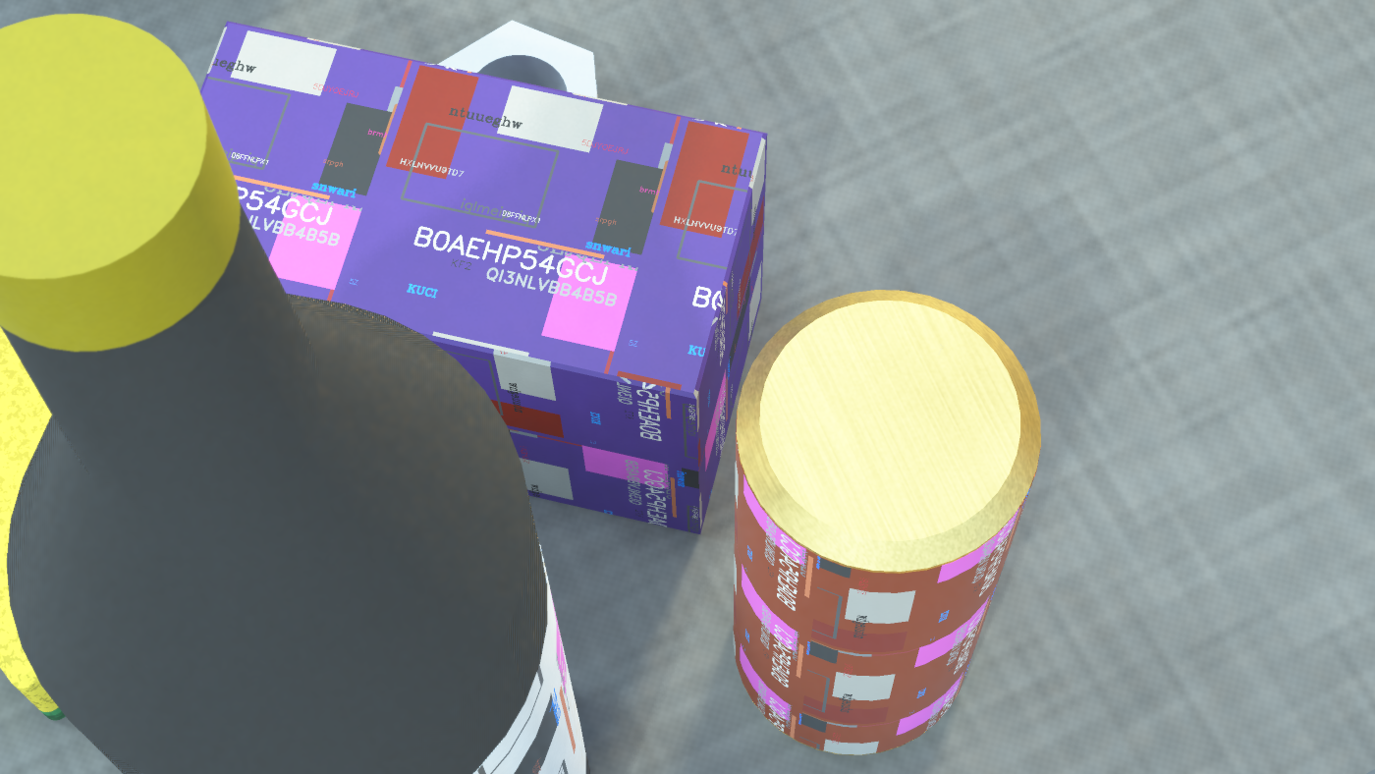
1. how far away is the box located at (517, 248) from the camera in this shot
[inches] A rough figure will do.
18 inches
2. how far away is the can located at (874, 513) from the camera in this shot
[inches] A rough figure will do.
15 inches
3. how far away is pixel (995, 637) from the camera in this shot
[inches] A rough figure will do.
20 inches
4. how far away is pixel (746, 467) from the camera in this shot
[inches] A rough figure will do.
16 inches
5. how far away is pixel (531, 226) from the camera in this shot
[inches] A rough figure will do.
18 inches
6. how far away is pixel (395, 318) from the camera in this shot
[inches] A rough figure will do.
18 inches
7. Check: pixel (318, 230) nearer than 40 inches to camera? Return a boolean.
True
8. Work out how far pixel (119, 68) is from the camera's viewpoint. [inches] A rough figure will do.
9 inches
